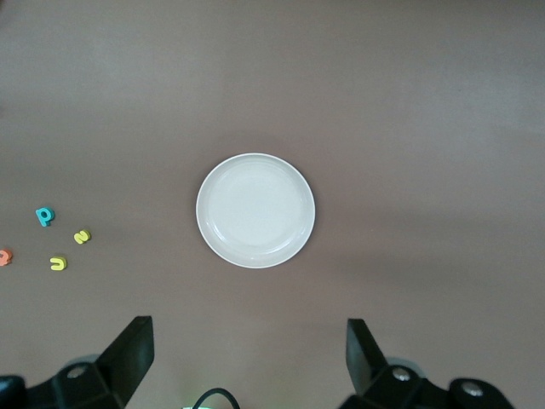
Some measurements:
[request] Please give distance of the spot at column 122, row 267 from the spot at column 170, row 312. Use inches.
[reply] roughly 4.9 inches
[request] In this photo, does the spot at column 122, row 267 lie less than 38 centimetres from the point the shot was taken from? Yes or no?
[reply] no
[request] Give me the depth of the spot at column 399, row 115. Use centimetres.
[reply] roughly 53.2 centimetres
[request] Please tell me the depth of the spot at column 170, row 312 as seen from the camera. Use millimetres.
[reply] roughly 626 millimetres
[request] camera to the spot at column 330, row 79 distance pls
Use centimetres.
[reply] roughly 52.2 centimetres
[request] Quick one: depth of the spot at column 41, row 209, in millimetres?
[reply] roughly 572 millimetres
